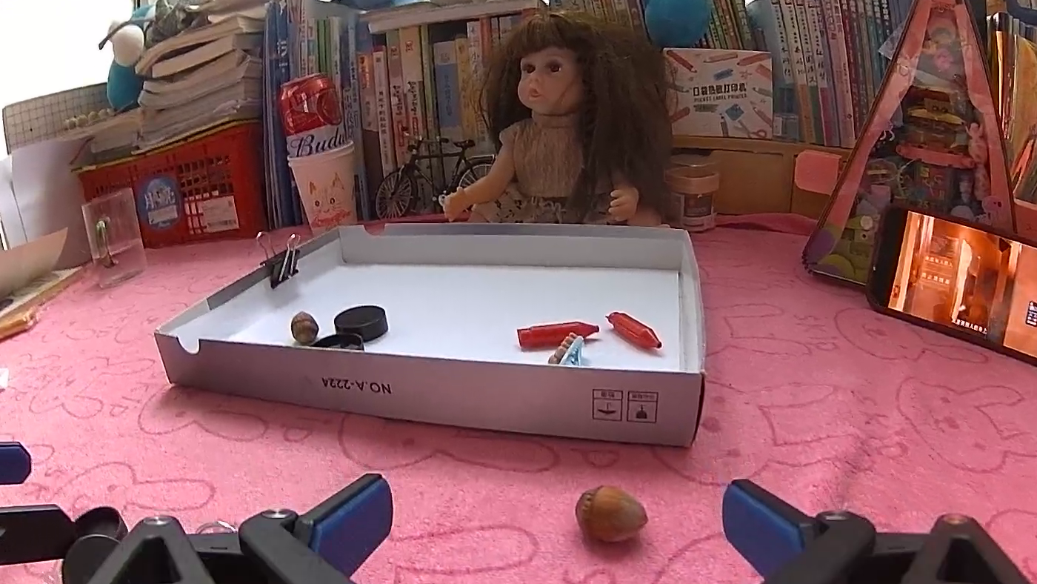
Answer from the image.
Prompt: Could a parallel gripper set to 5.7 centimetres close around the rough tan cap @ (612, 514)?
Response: yep

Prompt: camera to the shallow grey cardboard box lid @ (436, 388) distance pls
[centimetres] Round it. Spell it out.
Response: twenty-three centimetres

